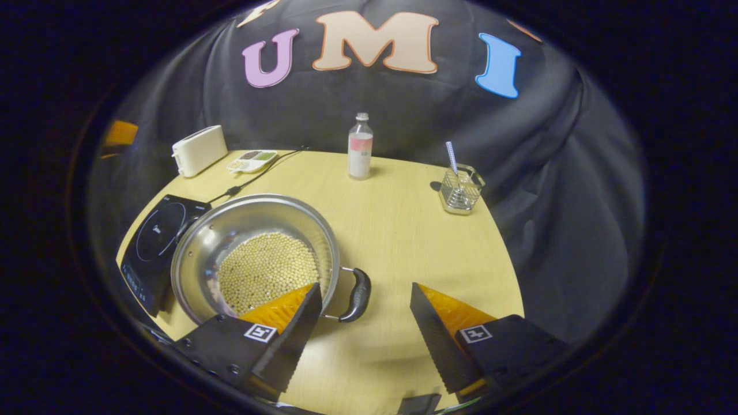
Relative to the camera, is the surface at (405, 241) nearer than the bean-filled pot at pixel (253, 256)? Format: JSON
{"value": false}
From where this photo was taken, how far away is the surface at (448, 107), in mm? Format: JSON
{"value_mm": 454}
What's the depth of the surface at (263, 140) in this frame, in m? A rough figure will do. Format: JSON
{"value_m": 0.63}
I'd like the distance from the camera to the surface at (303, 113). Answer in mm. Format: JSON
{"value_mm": 541}
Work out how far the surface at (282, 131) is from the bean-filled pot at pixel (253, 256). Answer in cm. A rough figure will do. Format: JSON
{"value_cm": 57}
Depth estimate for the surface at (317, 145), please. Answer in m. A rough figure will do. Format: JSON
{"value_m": 0.64}
